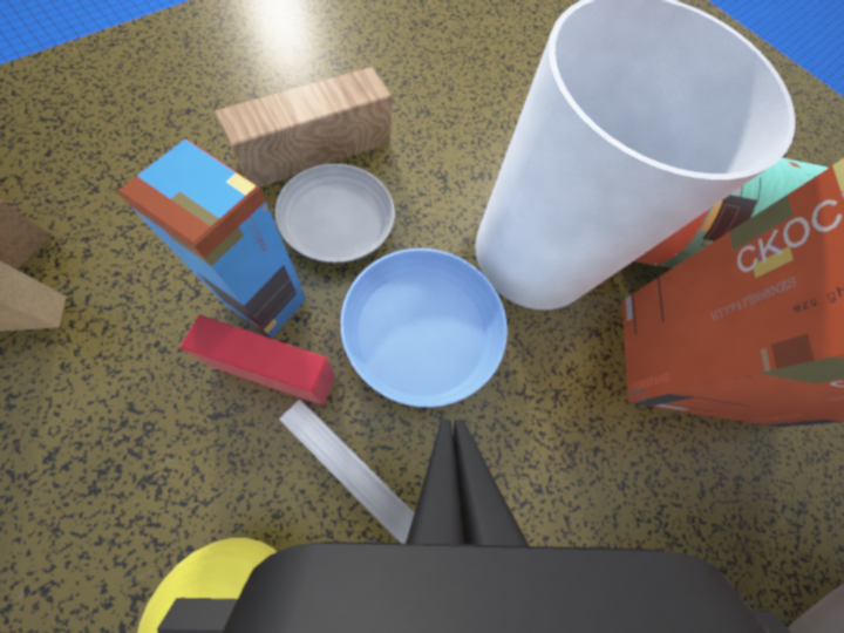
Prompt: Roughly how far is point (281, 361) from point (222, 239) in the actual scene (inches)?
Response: 2.2

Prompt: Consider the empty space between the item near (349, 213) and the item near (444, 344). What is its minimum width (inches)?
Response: 0.4

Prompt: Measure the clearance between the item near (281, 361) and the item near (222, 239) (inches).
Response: 0.3

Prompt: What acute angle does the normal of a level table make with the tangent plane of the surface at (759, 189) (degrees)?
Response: 72

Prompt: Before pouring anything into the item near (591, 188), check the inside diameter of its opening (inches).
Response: 3.3

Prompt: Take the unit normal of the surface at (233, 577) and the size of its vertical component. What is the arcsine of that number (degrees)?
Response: 41

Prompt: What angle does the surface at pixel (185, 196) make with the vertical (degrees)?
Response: 90

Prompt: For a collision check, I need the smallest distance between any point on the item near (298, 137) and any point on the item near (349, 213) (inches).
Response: 0.4

